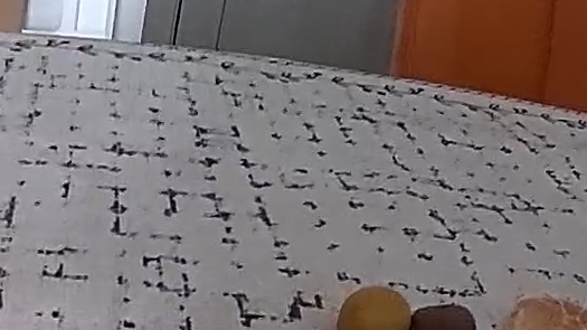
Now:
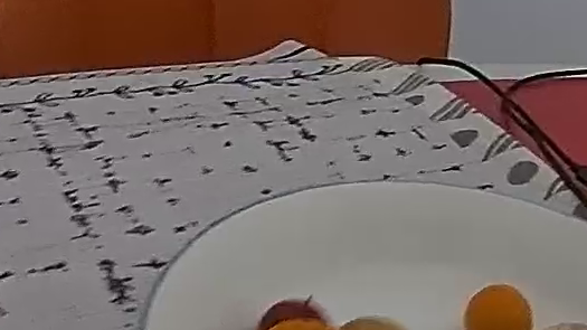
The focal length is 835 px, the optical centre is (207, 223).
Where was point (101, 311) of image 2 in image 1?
out of view
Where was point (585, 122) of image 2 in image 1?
out of view
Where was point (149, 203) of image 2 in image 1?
out of view
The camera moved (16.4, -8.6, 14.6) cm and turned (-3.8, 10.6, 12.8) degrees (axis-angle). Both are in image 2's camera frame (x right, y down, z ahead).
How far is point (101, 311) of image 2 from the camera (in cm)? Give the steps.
In image 1: out of view, so can't triangulate
Depth ≈ 29.2 cm
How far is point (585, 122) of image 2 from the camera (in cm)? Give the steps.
In image 1: out of view, so can't triangulate
Depth ≈ 50.7 cm
